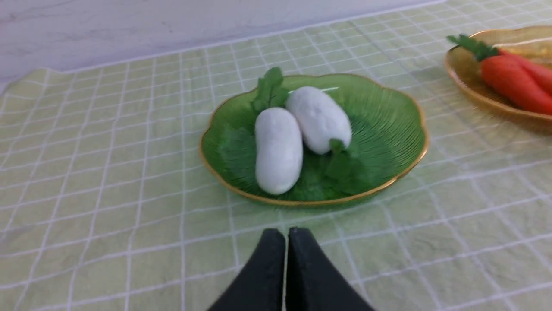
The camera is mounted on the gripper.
1. I'm trying to figure out if the point at <135, 17> or the point at <314, 152> is closer to the camera. Which? Answer in a sentence.
Measured from the camera, the closer of the point at <135, 17> and the point at <314, 152> is the point at <314, 152>.
2. How far away does the green plate near <388, 125> sit from the point where this was shot? Use centimetres. Answer in a sentence.
Looking through the camera, the green plate near <388, 125> is about 46.5 centimeters away.
3. Camera distance of the point at <93, 197>? Use centimetres. Answer in a sentence.
From the lens, the point at <93, 197> is about 44.1 centimeters away.
